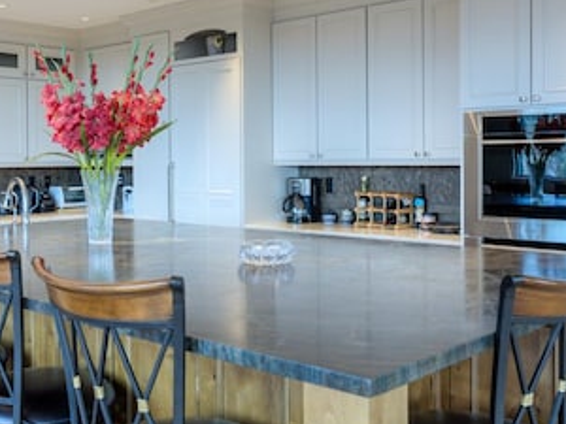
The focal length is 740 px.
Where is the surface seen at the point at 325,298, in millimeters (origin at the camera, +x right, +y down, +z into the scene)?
(98, 210, 1841)

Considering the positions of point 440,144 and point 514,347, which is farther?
point 440,144

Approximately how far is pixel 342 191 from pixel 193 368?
378cm

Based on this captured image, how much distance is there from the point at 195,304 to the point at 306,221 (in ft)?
12.4

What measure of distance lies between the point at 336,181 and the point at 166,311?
14.0 ft

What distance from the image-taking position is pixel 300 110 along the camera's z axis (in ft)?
17.5

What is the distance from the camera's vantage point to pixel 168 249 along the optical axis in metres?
2.75

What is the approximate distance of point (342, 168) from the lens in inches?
219

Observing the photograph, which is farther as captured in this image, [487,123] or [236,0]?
[236,0]

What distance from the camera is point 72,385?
5.00 feet

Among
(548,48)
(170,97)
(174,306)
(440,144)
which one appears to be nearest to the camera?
(174,306)

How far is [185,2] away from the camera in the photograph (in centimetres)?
540

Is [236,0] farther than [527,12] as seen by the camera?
Yes

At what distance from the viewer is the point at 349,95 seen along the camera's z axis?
508cm

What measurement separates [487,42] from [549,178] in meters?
0.79

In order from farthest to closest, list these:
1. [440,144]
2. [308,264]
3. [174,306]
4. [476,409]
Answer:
[440,144] > [308,264] > [476,409] > [174,306]

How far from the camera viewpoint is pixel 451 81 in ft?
15.3

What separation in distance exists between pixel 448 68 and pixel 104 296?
12.1ft

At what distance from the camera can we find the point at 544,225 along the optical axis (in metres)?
3.98

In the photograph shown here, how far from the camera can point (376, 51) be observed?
4.95 metres

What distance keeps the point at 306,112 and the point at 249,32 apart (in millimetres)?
693

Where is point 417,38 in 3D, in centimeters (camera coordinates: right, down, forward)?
(83, -109, 477)

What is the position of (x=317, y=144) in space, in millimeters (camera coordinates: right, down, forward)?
(231, -476, 5249)
